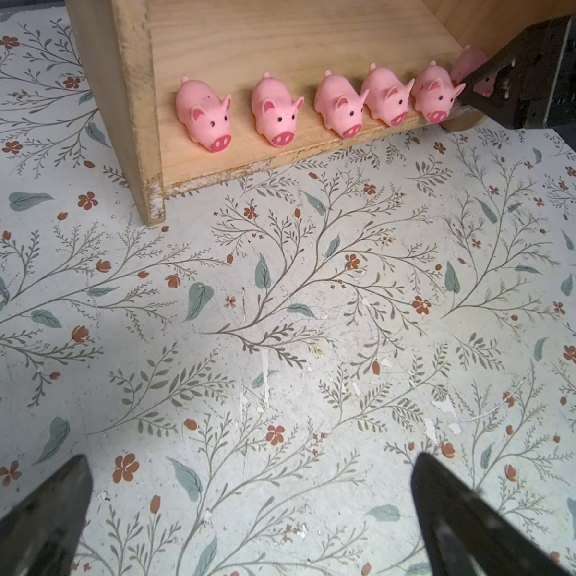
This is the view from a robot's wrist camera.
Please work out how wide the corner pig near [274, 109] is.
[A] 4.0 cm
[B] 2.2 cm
A
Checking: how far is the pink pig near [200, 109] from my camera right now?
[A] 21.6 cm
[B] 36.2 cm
A
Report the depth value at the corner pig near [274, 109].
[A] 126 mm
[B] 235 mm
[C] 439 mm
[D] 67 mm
B
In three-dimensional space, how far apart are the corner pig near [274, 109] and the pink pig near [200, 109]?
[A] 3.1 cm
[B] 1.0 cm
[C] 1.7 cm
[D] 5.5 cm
D
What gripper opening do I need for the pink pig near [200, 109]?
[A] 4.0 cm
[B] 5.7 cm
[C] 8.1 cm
A
